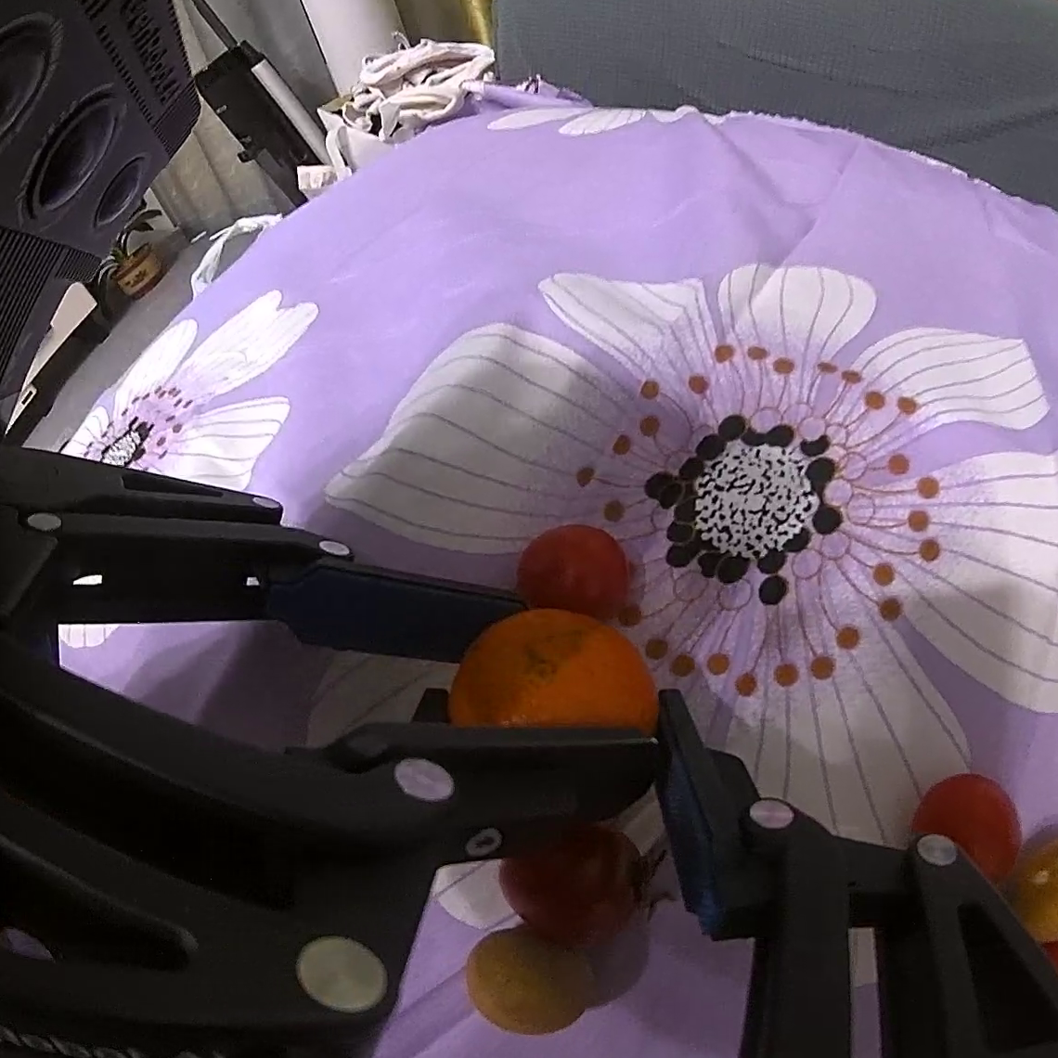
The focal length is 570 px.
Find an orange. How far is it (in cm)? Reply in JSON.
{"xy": [542, 665], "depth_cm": 10.0}
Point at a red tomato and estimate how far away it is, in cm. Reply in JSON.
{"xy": [573, 569], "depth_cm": 13.7}
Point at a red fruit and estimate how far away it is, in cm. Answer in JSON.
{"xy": [573, 891], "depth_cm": 9.6}
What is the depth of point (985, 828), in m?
0.09
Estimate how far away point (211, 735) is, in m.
0.05
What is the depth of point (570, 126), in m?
0.34
